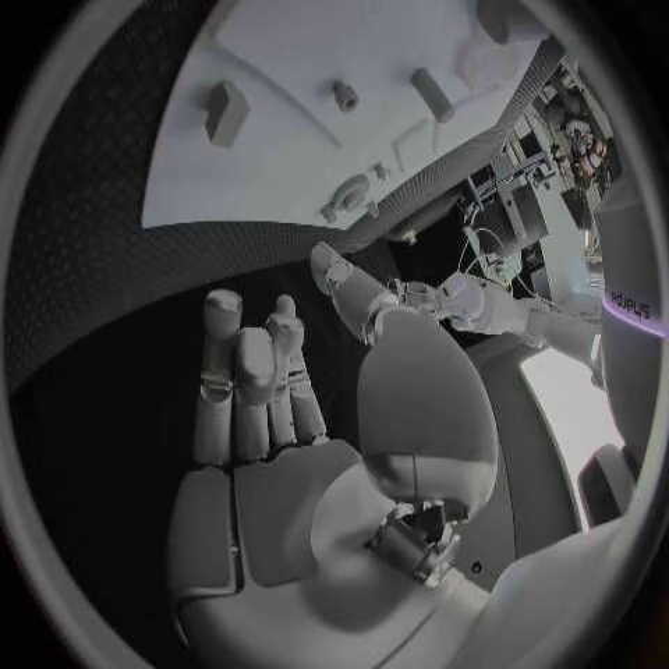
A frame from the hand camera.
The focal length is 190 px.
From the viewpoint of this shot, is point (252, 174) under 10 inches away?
Yes
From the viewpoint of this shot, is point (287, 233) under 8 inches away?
No
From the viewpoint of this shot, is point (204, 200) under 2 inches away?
No
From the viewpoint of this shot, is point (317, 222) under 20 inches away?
Yes
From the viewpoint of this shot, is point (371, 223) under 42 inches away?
Yes
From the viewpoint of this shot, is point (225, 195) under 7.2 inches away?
Yes
